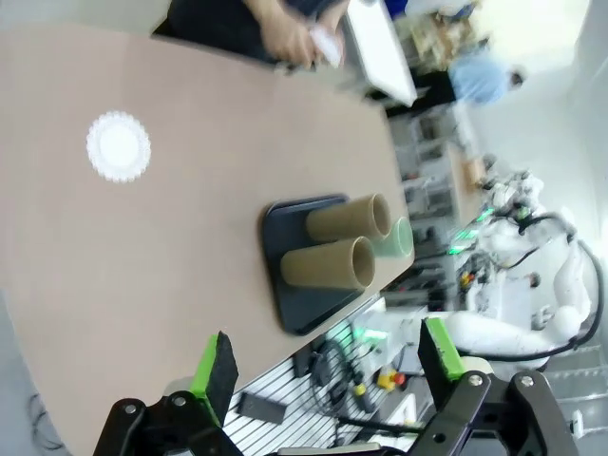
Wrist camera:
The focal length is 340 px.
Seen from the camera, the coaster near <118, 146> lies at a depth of 16 inches.
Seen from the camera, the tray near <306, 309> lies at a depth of 27 inches.
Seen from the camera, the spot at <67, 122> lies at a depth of 14 inches.
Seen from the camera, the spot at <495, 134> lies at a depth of 172 inches.
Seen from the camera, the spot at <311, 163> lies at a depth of 30 inches.
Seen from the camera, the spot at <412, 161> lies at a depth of 158 inches.
